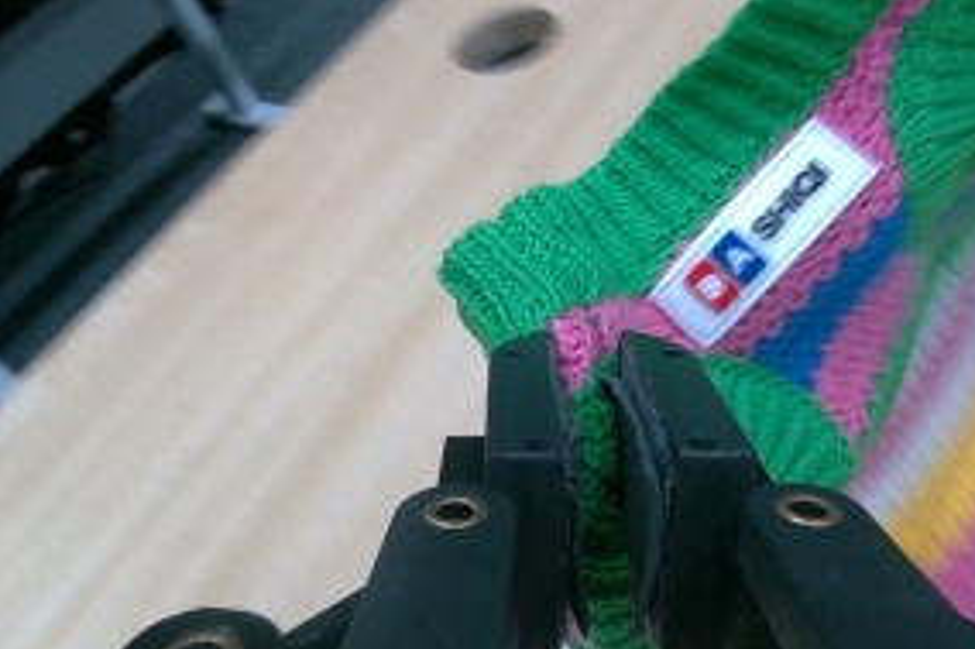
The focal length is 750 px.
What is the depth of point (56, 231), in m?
1.557
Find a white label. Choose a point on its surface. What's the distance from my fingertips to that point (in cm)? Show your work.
Where the fingertips would meet: pixel (599, 451), depth ≈ 11.2 cm
White label: pixel (811, 176), depth ≈ 13.0 cm
Ahead = object depth − fingertip depth = 13.0 − 11.2 = 1.8 cm
Right of the fingertips ≈ 3.9 cm
Down from the fingertips ≈ -4.7 cm
Distance = √(ahead² + right² + down²) = √(1.8² + 3.9² + (-4.7)²) = 6.4 cm
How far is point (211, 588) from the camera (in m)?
0.216
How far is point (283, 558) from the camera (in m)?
0.215
